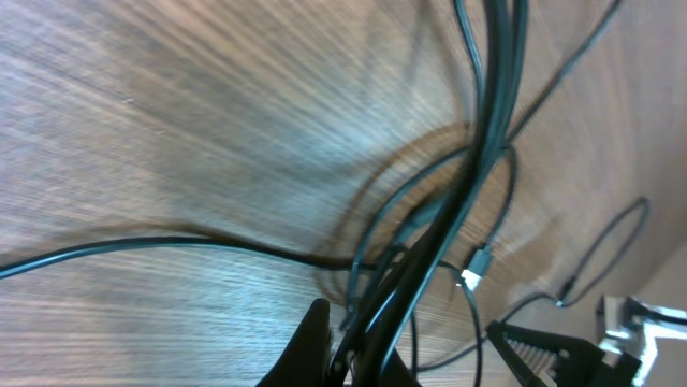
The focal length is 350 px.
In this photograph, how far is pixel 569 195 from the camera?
28.6 cm

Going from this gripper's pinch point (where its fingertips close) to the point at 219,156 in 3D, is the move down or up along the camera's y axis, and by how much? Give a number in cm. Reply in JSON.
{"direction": "up", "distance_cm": 4.6}

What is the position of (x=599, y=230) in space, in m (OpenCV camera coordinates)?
(0.282, 0.039, 0.380)

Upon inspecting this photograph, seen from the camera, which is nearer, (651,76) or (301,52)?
(301,52)

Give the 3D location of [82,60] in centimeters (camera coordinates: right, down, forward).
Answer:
(-6.4, -3.3, 8.4)

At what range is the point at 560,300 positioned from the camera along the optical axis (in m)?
0.432

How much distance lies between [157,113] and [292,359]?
7.7cm

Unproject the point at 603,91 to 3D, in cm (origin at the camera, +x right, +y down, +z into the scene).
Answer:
(17.5, -6.9, 23.3)

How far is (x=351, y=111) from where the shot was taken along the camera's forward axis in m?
0.133

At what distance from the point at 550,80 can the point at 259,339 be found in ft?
0.678

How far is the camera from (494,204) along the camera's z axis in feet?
0.743

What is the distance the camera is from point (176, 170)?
10.8cm

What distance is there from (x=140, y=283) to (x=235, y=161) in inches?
2.13

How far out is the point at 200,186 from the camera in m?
0.115

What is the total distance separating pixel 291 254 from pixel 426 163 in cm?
7.8

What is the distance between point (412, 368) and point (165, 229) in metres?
0.236

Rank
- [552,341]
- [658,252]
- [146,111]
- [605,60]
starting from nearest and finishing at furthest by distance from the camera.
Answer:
[146,111] → [605,60] → [552,341] → [658,252]

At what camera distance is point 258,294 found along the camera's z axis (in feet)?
0.499

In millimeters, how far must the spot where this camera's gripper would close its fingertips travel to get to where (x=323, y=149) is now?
65

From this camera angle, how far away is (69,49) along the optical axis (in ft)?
0.268

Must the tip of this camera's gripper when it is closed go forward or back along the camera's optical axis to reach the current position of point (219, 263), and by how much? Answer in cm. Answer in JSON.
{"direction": "forward", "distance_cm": 3.8}

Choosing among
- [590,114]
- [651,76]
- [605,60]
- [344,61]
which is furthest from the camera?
[651,76]

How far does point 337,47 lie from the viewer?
11.7 cm

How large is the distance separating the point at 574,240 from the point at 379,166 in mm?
298

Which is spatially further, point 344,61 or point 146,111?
point 344,61

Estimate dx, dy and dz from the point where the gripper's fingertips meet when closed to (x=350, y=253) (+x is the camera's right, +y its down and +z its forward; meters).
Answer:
(0.004, -0.005, 0.076)

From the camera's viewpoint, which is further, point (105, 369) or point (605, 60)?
point (605, 60)
